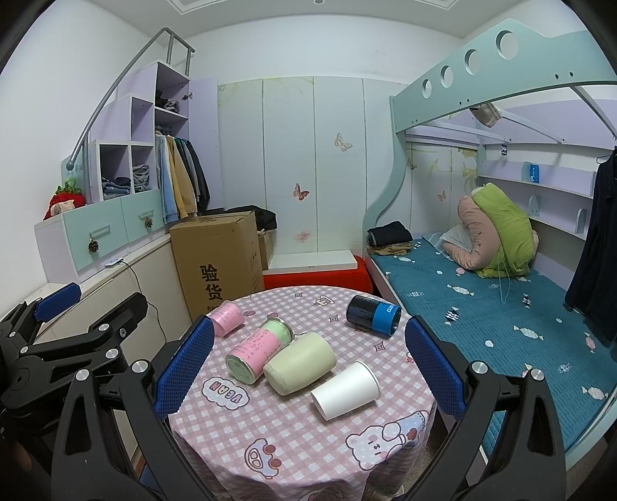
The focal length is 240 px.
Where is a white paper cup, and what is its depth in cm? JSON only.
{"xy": [345, 390], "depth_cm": 29.3}
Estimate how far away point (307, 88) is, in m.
1.574
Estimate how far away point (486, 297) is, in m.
0.999
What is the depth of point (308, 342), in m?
0.376
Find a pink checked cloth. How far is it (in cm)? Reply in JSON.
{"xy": [293, 443], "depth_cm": 25.6}
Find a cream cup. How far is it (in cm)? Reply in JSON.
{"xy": [300, 362], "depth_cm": 34.8}
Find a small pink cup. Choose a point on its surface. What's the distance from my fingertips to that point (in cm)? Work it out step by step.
Where the fingertips would meet: pixel (309, 316), depth ≈ 12.9 cm
Small pink cup: pixel (228, 318), depth ≈ 50.4 cm
Ahead = object depth − fingertip depth = 50.4 − 12.9 = 37.5 cm
Right of the fingertips ≈ -18.2 cm
Down from the fingertips ≈ 11.7 cm
Distance = √(ahead² + right² + down²) = √(37.5² + (-18.2)² + 11.7²) = 43.3 cm
